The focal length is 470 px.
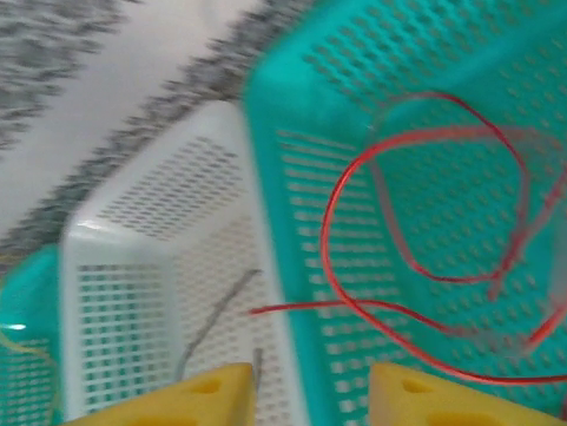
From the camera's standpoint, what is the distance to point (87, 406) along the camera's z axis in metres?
0.42

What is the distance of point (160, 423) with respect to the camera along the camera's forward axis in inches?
2.83

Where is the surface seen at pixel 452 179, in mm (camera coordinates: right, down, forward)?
(120, -24, 324)

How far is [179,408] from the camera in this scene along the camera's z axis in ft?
0.24

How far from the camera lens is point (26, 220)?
569 mm

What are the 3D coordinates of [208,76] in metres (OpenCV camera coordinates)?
(-0.065, -0.118, 0.404)

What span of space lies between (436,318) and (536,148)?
0.427ft

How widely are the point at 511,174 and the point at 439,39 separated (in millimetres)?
104

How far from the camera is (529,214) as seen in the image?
0.28 m

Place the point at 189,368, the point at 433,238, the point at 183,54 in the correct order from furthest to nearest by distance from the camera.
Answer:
the point at 189,368
the point at 183,54
the point at 433,238

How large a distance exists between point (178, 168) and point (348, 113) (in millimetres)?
155

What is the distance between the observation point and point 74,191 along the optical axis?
1.747 ft

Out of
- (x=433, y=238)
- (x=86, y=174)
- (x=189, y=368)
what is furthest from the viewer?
(x=86, y=174)

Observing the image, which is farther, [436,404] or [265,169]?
[265,169]

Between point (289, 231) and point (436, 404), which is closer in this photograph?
point (436, 404)

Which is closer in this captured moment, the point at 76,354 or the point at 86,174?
the point at 76,354

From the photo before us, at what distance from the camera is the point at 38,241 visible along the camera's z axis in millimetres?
624

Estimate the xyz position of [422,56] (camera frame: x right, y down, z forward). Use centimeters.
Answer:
(9.9, -11.1, 32.3)

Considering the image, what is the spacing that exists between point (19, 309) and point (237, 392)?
662 mm

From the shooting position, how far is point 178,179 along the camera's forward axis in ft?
1.39

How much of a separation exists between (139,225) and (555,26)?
40.2 centimetres

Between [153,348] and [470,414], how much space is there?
1.473 ft

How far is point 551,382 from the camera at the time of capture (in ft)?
0.86
